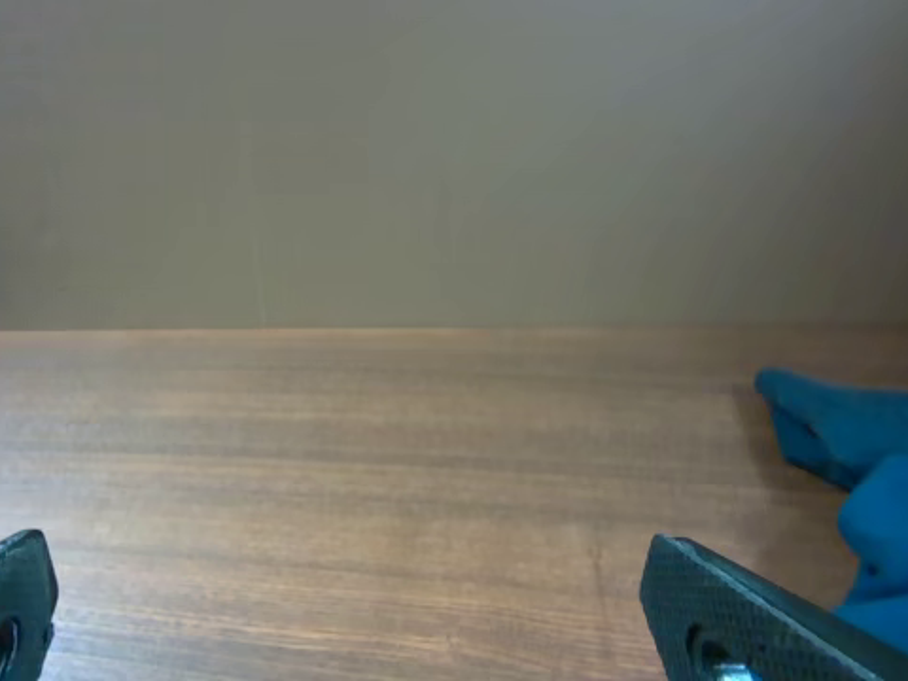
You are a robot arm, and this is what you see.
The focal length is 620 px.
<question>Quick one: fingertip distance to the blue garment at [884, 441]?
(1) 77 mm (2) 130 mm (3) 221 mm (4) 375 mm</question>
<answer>(4) 375 mm</answer>
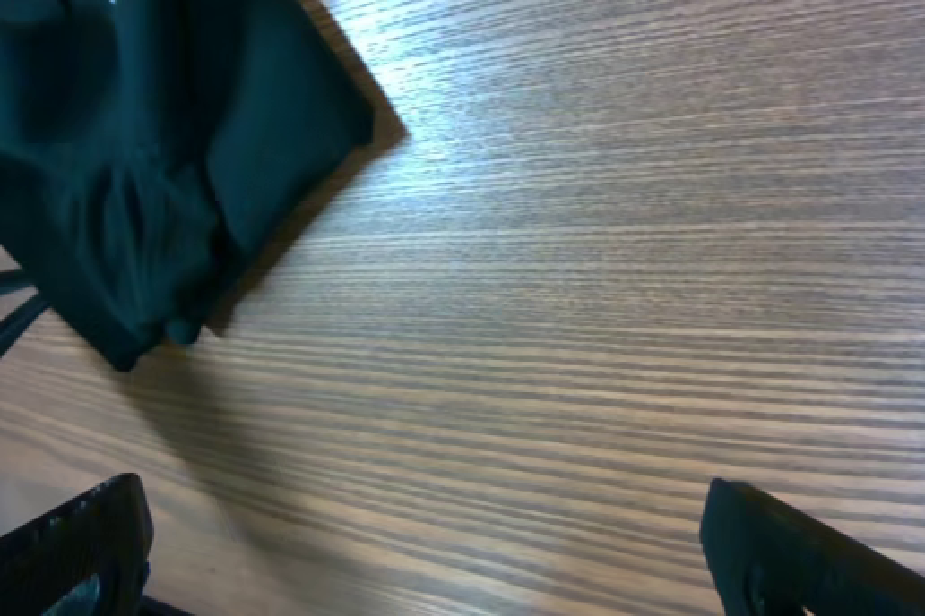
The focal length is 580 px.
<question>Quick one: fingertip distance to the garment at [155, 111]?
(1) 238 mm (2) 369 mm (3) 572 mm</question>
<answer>(1) 238 mm</answer>
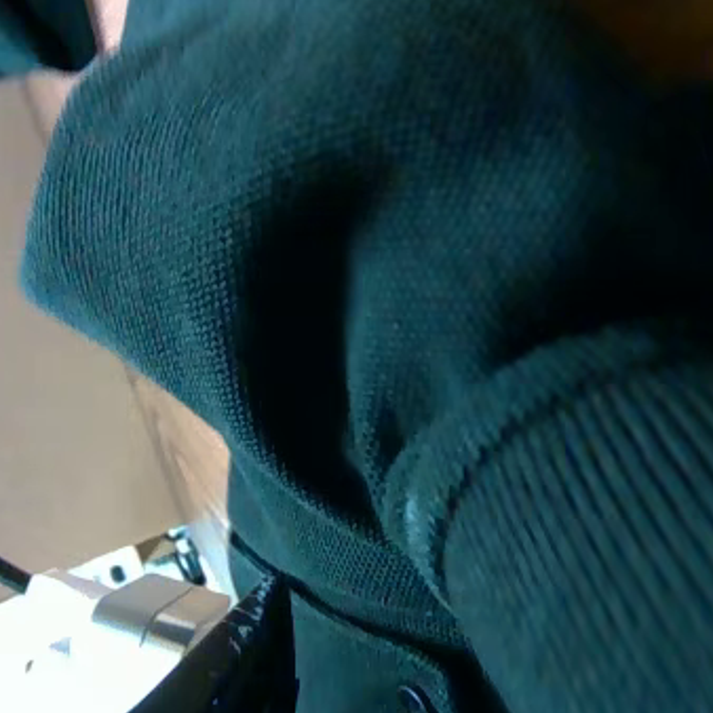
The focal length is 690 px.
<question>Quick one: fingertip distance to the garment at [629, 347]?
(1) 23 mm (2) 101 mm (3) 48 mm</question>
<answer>(3) 48 mm</answer>
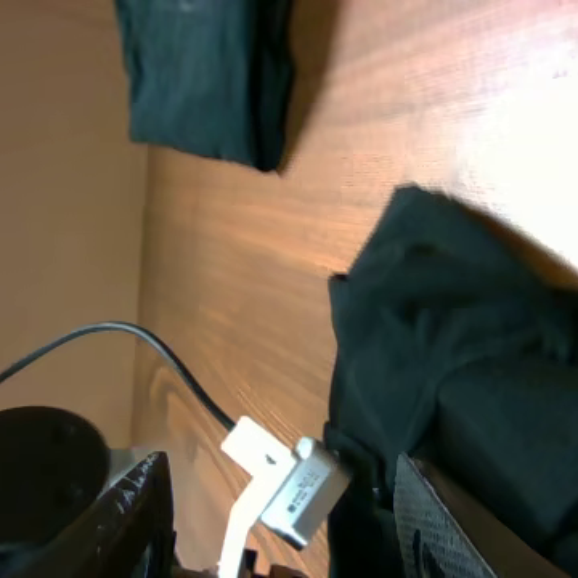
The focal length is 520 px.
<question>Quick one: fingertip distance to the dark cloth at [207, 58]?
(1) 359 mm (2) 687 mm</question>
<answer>(1) 359 mm</answer>
